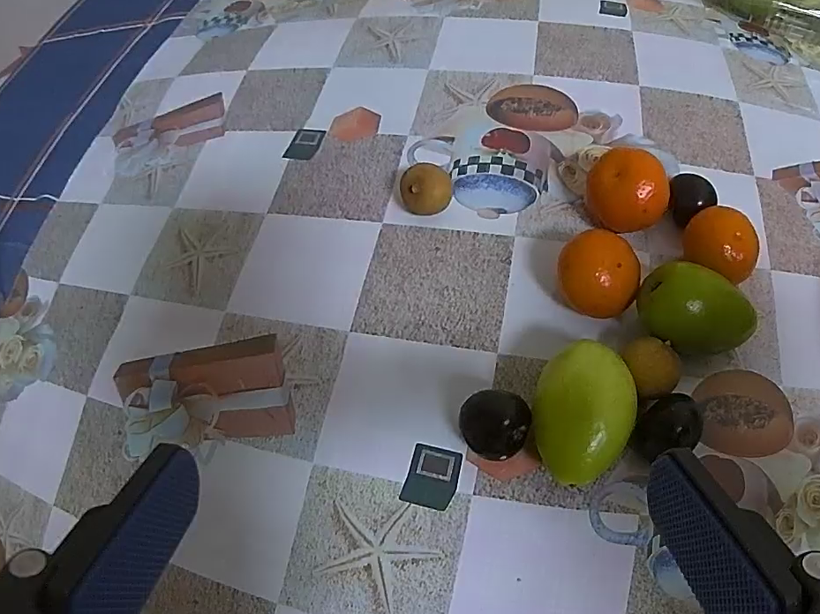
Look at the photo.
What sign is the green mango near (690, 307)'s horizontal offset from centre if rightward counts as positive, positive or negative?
positive
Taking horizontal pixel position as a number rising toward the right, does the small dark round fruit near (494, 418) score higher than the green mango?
no
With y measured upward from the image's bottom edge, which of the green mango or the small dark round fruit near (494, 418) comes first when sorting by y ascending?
the small dark round fruit
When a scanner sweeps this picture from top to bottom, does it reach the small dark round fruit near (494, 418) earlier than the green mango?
no
